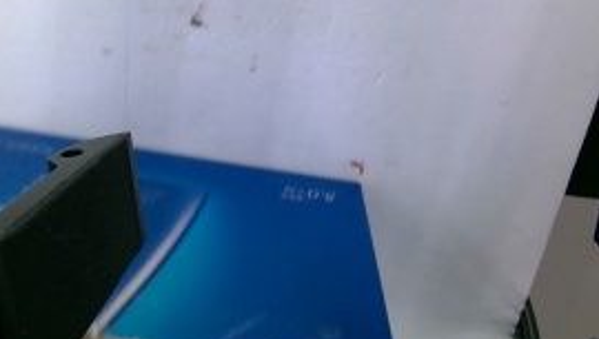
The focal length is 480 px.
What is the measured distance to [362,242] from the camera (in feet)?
0.82

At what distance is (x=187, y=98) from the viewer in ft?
0.99

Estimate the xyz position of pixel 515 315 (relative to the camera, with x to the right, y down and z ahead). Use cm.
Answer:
(16.6, 11.2, 36.6)

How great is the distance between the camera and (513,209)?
0.33 metres

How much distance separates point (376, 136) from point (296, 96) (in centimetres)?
5.8

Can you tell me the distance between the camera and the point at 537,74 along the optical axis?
0.958ft

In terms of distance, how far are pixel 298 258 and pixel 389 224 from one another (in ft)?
0.40

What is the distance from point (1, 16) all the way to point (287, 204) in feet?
0.66

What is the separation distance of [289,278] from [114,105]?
16.8 centimetres

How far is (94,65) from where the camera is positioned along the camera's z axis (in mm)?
296

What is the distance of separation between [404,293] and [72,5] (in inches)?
11.50

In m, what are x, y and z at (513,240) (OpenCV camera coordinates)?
(0.153, 0.051, 0.339)

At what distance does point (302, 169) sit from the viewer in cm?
31.9

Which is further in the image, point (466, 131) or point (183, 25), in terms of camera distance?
point (466, 131)

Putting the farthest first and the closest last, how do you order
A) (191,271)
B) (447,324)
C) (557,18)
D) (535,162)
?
(447,324) → (535,162) → (557,18) → (191,271)

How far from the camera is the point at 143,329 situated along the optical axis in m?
0.18

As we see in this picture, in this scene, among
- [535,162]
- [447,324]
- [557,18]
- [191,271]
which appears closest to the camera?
[191,271]

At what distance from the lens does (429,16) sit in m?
0.28

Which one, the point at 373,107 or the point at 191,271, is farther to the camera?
the point at 373,107

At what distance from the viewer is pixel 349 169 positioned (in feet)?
1.05

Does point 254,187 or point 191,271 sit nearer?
point 191,271

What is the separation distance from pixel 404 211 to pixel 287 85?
119 mm

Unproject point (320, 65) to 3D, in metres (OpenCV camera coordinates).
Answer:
(0.013, -0.064, 0.292)
